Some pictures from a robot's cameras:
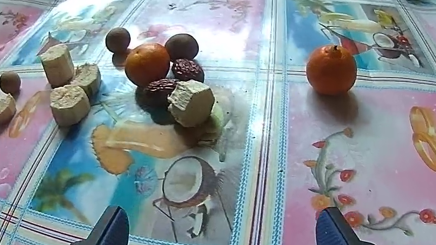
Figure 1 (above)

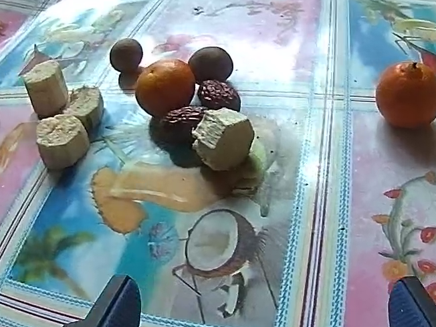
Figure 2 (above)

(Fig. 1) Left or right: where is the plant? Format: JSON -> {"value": "left"}
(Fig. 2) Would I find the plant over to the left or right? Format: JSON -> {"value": "left"}
